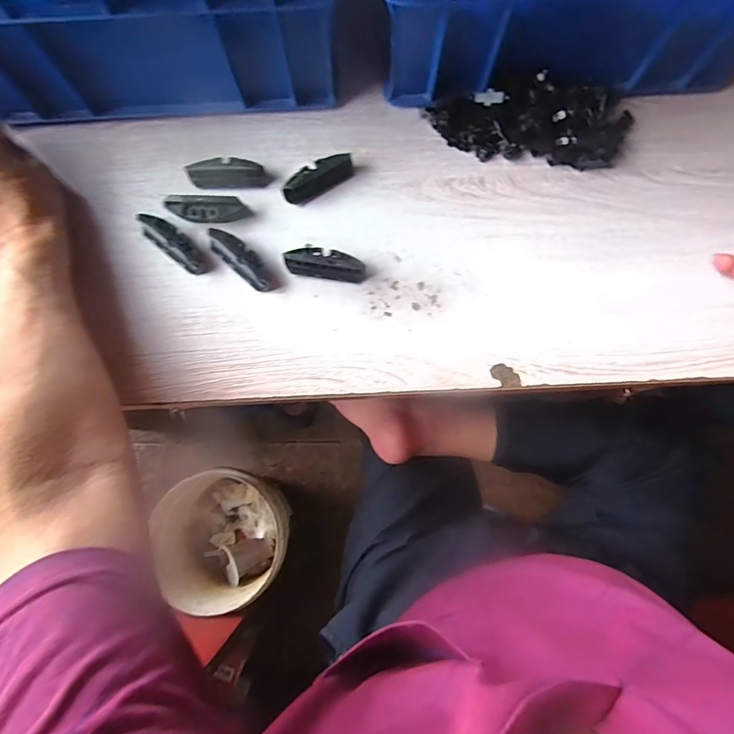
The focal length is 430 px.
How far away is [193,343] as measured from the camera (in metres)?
0.370

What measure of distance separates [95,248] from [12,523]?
259mm

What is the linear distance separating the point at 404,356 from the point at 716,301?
28.4cm

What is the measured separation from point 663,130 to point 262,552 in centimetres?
101.2

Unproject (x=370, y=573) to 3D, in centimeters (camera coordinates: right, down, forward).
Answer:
(0.4, 23.4, 48.3)

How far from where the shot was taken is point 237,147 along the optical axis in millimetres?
413

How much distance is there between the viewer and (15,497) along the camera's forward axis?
232 millimetres

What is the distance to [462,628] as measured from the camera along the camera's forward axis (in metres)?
0.323

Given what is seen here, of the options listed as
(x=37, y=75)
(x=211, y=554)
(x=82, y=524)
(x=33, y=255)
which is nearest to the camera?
(x=82, y=524)

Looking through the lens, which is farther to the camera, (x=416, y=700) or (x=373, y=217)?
(x=373, y=217)

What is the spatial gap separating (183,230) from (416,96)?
10.08 inches

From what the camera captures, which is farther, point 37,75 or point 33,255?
point 37,75

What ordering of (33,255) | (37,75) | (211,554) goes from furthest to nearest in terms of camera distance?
(211,554) → (37,75) → (33,255)

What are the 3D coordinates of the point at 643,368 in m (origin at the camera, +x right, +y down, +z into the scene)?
(0.237, 0.002, 0.365)

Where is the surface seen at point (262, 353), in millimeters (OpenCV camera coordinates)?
(-91, -12, 372)

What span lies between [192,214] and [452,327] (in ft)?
0.830

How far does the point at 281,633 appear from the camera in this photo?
102.8 centimetres

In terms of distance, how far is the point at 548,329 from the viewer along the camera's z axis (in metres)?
0.374

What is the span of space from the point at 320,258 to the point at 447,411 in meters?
0.274

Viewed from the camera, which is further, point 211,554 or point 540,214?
point 211,554

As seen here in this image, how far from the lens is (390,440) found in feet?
1.743

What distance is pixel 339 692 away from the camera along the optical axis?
0.831 ft

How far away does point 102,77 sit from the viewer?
377mm
